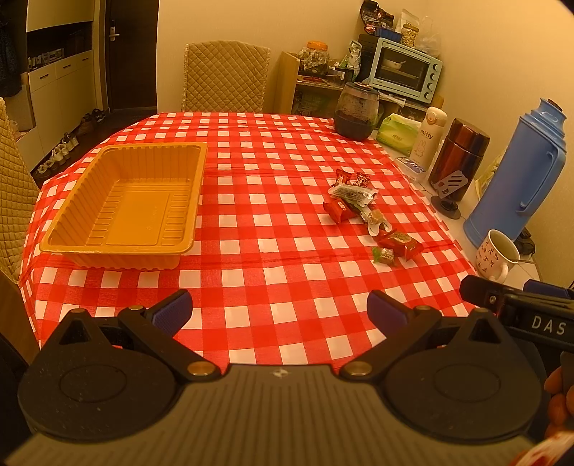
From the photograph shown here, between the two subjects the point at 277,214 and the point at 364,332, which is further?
the point at 277,214

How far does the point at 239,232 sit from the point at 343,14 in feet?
5.088

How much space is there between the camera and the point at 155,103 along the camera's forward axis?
9.053ft

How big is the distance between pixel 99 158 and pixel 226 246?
0.963 feet

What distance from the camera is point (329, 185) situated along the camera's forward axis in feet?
1.752

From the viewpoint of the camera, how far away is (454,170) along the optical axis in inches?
21.89

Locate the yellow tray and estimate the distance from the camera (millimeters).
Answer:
[122,206], 402 millimeters

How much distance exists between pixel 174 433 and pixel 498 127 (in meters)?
1.411

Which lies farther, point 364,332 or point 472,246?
point 472,246

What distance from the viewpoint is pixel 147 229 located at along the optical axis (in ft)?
1.226

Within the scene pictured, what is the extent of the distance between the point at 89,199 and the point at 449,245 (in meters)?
0.655

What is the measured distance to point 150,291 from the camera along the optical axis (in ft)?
0.977

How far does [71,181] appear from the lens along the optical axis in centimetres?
42.4

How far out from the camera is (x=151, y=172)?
0.462 metres

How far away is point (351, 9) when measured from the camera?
116.1 centimetres

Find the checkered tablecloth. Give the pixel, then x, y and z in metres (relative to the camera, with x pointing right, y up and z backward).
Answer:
(273, 229), at (-0.010, -0.006, -0.414)

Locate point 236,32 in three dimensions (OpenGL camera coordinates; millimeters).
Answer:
(-244, 1089, -1201)

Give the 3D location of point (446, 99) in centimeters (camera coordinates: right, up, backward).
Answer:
(96.8, 73.9, -120.4)

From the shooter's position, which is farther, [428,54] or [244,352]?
[428,54]
